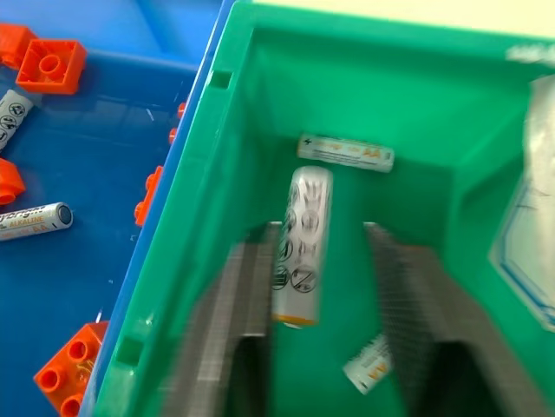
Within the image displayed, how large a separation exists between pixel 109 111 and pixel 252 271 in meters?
0.181

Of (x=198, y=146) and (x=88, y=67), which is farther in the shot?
(x=88, y=67)

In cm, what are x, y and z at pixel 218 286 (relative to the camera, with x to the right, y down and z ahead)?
(-1.0, 1.5, 6.6)

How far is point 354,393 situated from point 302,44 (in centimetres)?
13.6

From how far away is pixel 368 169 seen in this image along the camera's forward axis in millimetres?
175

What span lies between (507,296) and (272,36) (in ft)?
0.391

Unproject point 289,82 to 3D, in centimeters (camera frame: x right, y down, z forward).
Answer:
(0.7, -5.1, 13.9)

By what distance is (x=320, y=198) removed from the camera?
13.3 cm

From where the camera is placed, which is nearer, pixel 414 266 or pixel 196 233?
pixel 414 266

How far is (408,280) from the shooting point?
0.067 meters

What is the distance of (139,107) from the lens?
0.205 m

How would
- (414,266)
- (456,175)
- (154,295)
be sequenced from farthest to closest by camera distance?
(456,175) → (154,295) → (414,266)

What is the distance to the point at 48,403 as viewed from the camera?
15.4 cm

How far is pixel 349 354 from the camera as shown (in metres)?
0.141

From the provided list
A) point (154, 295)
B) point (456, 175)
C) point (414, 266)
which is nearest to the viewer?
point (414, 266)

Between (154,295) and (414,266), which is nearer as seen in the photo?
(414,266)

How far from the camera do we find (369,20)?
0.107 meters

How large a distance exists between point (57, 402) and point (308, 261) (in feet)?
0.406

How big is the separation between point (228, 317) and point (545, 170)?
4.03 inches

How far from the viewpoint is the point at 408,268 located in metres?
0.069

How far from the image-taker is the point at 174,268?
0.315 feet

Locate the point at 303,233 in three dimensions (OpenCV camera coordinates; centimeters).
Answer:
(1.1, 0.9, 12.6)

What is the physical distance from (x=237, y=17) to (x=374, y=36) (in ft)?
0.152
